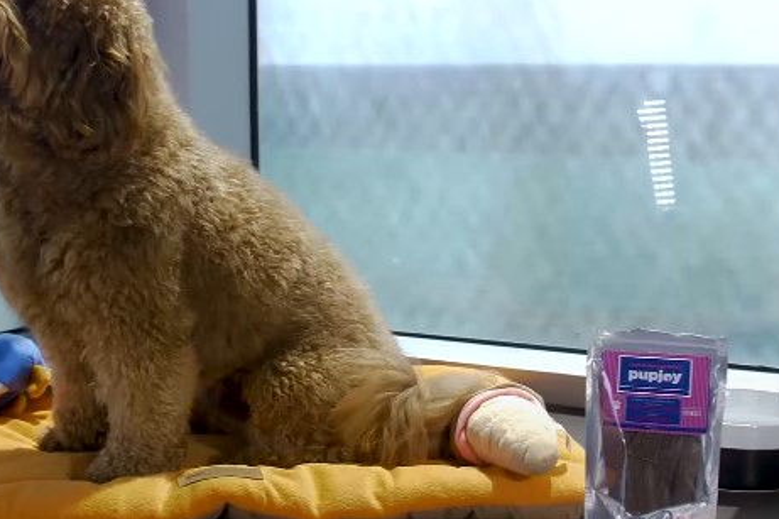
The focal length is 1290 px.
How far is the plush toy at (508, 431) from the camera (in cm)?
217.4
